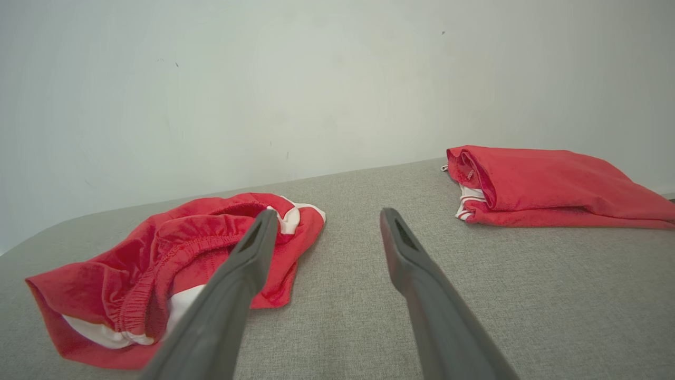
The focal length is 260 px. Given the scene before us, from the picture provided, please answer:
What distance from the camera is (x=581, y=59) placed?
0.524 metres

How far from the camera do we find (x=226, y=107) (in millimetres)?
602

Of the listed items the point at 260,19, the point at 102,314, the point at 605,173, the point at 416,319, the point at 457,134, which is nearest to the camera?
the point at 416,319

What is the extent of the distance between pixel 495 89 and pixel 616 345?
1.854 ft

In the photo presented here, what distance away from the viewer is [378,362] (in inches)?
7.08

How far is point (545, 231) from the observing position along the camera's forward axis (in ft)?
0.833

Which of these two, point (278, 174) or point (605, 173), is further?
point (278, 174)

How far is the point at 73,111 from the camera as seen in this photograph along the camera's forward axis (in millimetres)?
615

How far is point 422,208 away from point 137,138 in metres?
0.716

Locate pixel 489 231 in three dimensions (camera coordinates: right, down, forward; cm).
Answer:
(15.9, 2.2, 26.6)

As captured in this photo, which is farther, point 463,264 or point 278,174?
point 278,174

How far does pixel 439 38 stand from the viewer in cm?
52.3

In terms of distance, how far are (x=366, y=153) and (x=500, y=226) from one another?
16.50 inches

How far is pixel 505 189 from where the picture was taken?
27.1 cm

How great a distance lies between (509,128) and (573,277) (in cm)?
51.2

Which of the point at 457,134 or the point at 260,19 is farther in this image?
the point at 457,134

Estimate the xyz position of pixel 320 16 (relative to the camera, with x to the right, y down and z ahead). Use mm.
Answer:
(-32, -391, 513)

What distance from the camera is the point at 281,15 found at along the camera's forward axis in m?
0.514

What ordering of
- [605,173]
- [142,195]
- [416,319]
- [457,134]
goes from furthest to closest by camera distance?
[142,195]
[457,134]
[605,173]
[416,319]

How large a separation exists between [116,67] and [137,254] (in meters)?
0.589

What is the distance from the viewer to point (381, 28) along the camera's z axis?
20.44 inches

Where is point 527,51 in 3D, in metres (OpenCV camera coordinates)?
(0.402, -0.334, 0.525)

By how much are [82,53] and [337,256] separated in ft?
2.494
